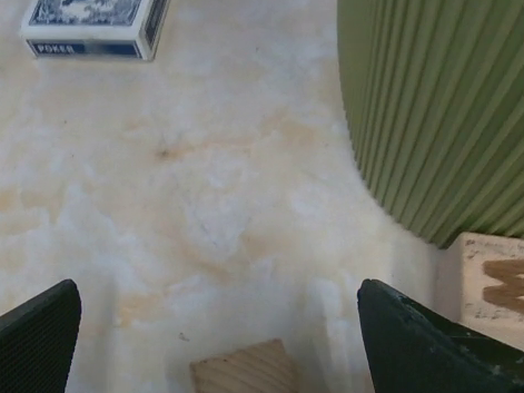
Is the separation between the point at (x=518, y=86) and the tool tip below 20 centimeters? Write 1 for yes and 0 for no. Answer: 1
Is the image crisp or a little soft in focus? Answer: The image looks a little soft, with fine details slightly blurred.
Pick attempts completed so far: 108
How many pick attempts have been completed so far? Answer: 108 pick attempts
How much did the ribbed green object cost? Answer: Can't tell from the photo.
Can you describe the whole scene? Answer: A pale, marbled surface with cream and tan patches holds a few objects. There is a blue and white card box at the upper left, a ribbed green object at the upper right, and light wooden pieces at the bottom and right. Two dark gripper fingers reach in from the lower corners.
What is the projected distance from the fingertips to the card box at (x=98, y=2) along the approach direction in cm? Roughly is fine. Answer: 16
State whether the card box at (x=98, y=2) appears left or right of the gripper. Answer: left
